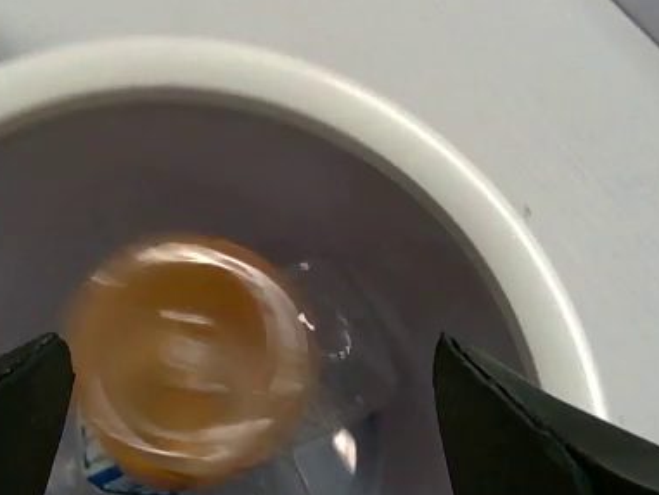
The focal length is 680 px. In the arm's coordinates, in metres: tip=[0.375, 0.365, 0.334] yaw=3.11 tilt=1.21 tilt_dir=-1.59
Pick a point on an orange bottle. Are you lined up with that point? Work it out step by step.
Orange bottle: at (185, 333)
Where the gripper would land, going straight down: (283, 450)
Offset right in the picture ≈ -0.023 m
Offset up in the picture ≈ 0.015 m
Picture right, in the arm's axes = (cos(yaw), sin(yaw)) = (cos(3.11), sin(3.11)) = (-1.000, 0.032)
Picture up, in the arm's axes = (-sin(yaw), cos(yaw)) = (-0.032, -1.000)
Move = offset right × picture right + offset up × picture up = -0.023 × (-1.000, 0.032) + 0.015 × (-0.032, -1.000) = (0.023, -0.016) m
Target = tip + move = (0.375, 0.365) + (0.023, -0.016) = (0.398, 0.349) m
Length of the move = √(0.023² + (-0.016)²) = 0.028 m
Lined up (within 0.02 m)? 0.028 ≥ 0.02, so no
